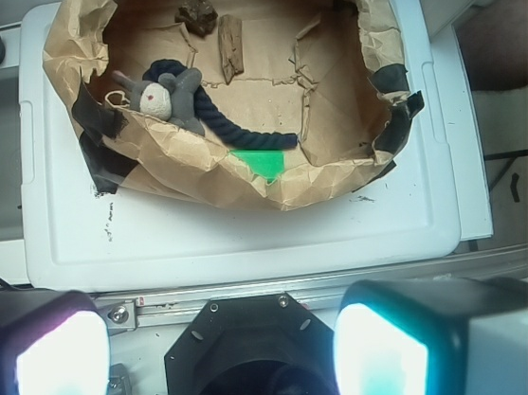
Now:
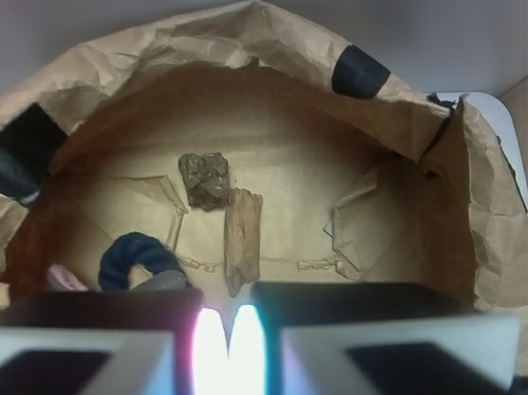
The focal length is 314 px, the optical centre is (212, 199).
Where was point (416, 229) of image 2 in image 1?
[349, 55]
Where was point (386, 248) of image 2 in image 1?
[330, 69]
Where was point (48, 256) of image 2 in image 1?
[103, 83]
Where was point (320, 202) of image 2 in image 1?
[286, 42]
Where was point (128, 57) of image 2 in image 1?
out of view
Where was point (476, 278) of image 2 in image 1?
[358, 19]
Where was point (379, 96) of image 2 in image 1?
out of view
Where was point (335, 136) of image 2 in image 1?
out of view
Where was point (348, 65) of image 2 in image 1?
out of view
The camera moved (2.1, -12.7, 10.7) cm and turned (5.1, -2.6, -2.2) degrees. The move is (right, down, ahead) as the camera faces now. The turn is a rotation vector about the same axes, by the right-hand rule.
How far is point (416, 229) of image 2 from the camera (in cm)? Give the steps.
Same point in image 1: (349, 55)
Lens distortion: too large to triangulate
Depth ≈ 19.3 cm
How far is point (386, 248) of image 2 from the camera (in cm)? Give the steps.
Same point in image 1: (330, 69)
Lens distortion: small
Corrected for the turn = (330, 69) rotated by (-5.1, 2.6, 2.2) degrees = (347, 103)
Parallax in y = 103 − 248 = -145 px
Pixels from centre = 103 − 199 = -96 px
Depth = (focal length × move down − pixels from centre × move ahead) ÷ parallax = (314 × (-12.7) − (-96) × 10.7) ÷ (-145) = (-3987.8 − (-1027.2)) ÷ (-145) = -2960.6 ÷ (-145) = 20.4 cm
